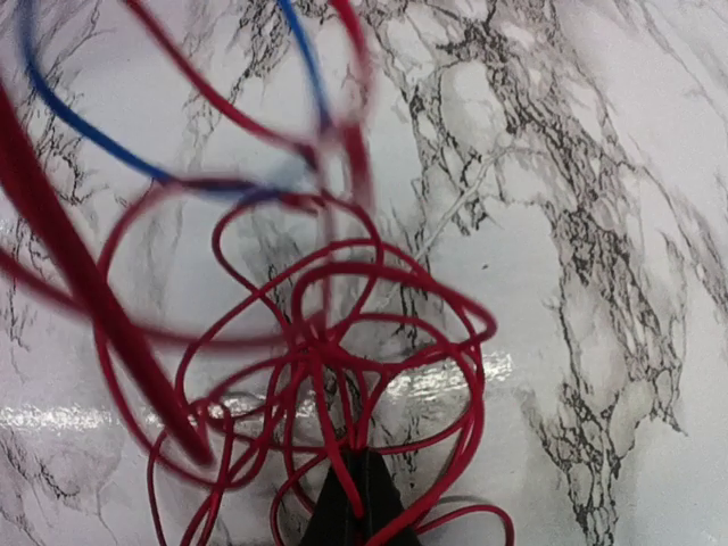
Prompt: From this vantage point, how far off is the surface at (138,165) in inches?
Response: 4.6 in

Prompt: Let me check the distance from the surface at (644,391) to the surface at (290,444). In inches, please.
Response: 4.4 in

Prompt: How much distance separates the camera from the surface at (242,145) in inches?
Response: 4.6 in

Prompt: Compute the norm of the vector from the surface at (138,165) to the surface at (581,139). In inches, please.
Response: 6.2 in

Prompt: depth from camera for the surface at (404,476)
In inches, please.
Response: 3.7 in

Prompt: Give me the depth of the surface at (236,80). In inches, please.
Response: 4.9 in

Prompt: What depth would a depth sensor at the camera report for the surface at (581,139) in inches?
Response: 4.7 in

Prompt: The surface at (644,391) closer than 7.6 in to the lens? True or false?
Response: true

